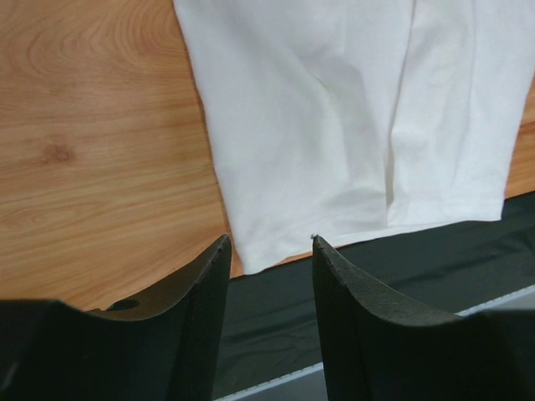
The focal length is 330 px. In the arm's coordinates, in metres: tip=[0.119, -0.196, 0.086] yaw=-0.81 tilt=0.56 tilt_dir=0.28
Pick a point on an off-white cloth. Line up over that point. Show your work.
Off-white cloth: pixel (363, 117)
Where the gripper would land: (239, 192)
Offset right in the picture ≈ 0.087 m
Offset up in the picture ≈ 0.047 m
Picture right, in the arm's axes = (cos(yaw), sin(yaw)) = (cos(-0.81), sin(-0.81)) = (0.689, -0.724)
Picture up, in the arm's axes = (-sin(yaw), cos(yaw)) = (0.724, 0.689)
Move = offset right × picture right + offset up × picture up = 0.087 × (0.689, -0.724) + 0.047 × (0.724, 0.689) = (0.094, -0.031) m
Target = tip + move = (0.119, -0.196) + (0.094, -0.031) = (0.213, -0.227) m
Distance to move = √(0.094² + (-0.031)²) = 0.099 m
Lined up before the move (within 0.02 m)? 0.099 ≥ 0.02, so no
